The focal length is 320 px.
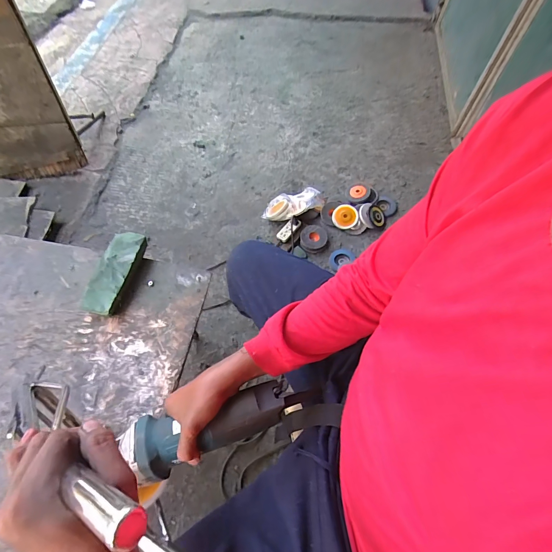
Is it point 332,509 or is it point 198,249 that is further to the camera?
point 198,249

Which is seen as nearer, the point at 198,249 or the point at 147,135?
the point at 198,249

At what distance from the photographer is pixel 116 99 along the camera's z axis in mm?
1517

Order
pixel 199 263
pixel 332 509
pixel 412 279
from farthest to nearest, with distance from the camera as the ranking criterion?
pixel 199 263, pixel 332 509, pixel 412 279

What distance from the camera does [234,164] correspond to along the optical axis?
1.393m

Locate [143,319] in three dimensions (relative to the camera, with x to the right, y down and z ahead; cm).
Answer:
(-25.9, 8.4, 61.8)

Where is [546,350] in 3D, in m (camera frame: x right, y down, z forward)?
(0.137, 0.038, 0.162)

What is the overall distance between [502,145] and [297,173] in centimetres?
120.5

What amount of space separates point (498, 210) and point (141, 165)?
1422 mm

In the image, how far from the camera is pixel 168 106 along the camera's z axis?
5.042 feet

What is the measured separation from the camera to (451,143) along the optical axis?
1.433m

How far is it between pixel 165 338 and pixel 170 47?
5.962ft

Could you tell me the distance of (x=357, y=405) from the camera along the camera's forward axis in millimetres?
345

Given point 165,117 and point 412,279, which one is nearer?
point 412,279

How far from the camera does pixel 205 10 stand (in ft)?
6.473

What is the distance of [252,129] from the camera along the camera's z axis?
1488mm

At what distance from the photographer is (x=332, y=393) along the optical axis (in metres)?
0.446

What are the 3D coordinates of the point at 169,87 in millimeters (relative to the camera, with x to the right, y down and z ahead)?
(-544, -961, 1620)

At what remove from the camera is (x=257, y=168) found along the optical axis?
1388 mm

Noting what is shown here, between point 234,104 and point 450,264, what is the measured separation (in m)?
1.612

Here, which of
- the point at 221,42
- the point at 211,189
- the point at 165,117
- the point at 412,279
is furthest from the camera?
the point at 221,42

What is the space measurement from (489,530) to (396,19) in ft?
9.034

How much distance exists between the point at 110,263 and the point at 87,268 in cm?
7.7
